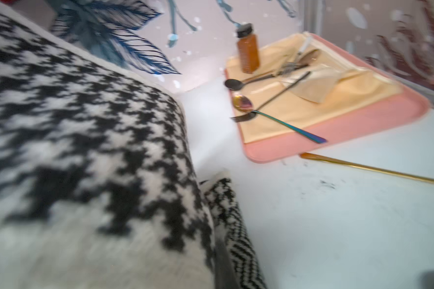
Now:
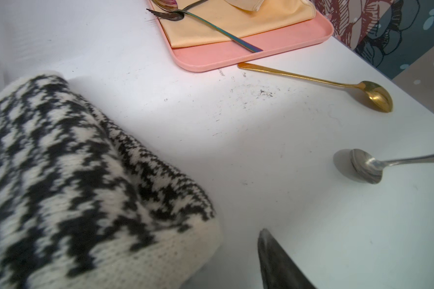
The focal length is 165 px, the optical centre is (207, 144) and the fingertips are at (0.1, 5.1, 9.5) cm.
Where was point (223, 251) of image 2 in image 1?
out of view
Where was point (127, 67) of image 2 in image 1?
[213, 160]
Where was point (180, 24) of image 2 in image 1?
[253, 123]
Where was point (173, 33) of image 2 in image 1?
[246, 132]
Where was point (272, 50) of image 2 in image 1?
[338, 139]
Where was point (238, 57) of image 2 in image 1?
[299, 148]
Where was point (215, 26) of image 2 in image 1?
[280, 121]
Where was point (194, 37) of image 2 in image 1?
[261, 134]
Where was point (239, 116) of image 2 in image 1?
[296, 206]
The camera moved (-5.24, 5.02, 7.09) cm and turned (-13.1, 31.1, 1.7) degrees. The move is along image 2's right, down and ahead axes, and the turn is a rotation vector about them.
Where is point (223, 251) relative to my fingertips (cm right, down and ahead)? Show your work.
Same point in image 1: out of view, so can't triangulate
Depth ≈ 13.2 cm
Right of the camera ≈ 1.2 cm
Down from the camera ≈ 8.0 cm
From the fingertips = (right, down, depth) − fingertips = (1.2, 8.0, 13.2) − (0.1, 5.1, 9.5) = (1.1, 2.9, 3.7) cm
Between the fingers? no
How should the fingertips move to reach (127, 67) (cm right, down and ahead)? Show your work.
Same point in image 1: (213, 160)
Lens distortion: small, but non-square pixels can throw off triangulation
Depth ≈ 21.2 cm
Right of the camera ≈ -10.3 cm
Down from the camera ≈ -9.3 cm
From the fingertips = (right, down, depth) − fingertips = (-10.3, -9.3, 21.2) − (0.1, 5.1, 9.5) = (-10.4, -14.4, 11.7) cm
Between the fingers? no
